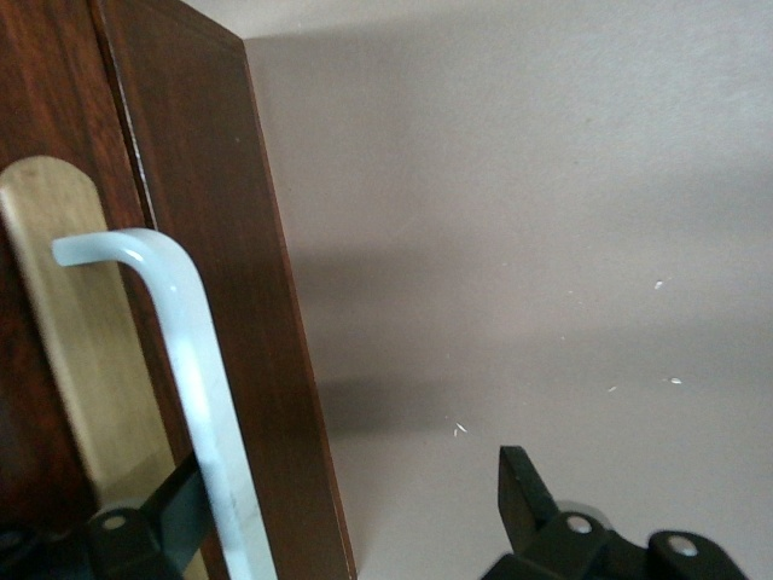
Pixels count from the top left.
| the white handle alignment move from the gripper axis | Left 2.0 inches, up 3.0 inches |
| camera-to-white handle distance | 4.6 inches |
